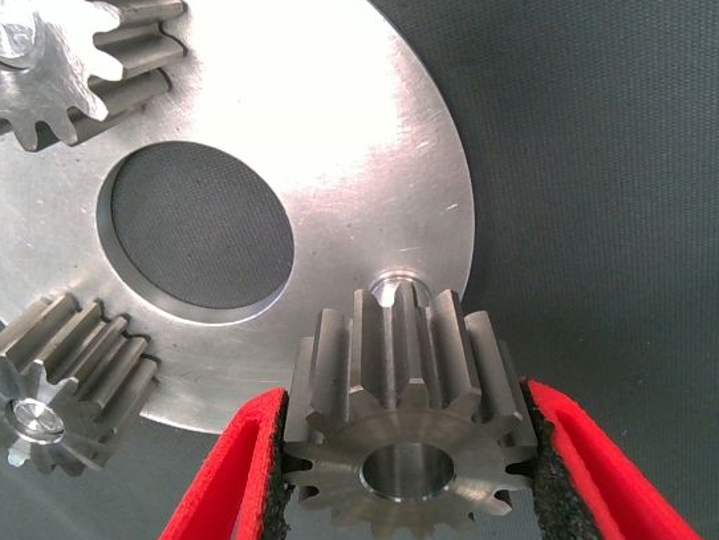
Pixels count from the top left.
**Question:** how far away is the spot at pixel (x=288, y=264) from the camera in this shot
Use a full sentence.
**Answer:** The distance from the camera to the spot at pixel (x=288, y=264) is 5.2 inches.

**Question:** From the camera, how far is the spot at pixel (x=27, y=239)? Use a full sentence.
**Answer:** The camera is separated from the spot at pixel (x=27, y=239) by 5.0 inches.

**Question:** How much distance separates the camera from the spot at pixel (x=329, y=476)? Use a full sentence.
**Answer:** Looking through the camera, the spot at pixel (x=329, y=476) is about 3.3 inches away.

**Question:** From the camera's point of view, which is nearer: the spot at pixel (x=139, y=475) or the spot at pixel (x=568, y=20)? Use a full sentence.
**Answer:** Of the spot at pixel (x=139, y=475) and the spot at pixel (x=568, y=20), the camera is closer to the spot at pixel (x=568, y=20).

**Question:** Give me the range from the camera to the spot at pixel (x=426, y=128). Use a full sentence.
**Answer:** The camera is separated from the spot at pixel (x=426, y=128) by 4.3 inches.

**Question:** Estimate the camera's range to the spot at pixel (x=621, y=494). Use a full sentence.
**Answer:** The range from the camera to the spot at pixel (x=621, y=494) is 2.7 inches.

